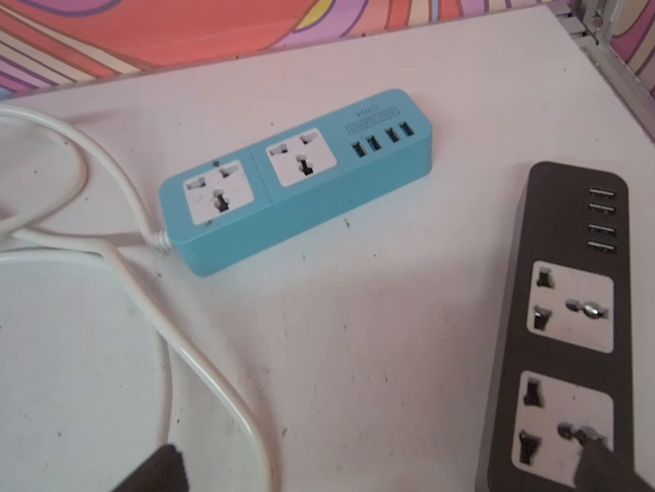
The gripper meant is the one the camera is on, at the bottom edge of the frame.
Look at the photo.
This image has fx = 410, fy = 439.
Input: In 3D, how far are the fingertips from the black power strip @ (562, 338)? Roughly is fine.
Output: Close to 12 centimeters.
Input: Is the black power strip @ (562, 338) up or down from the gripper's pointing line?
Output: It's down.
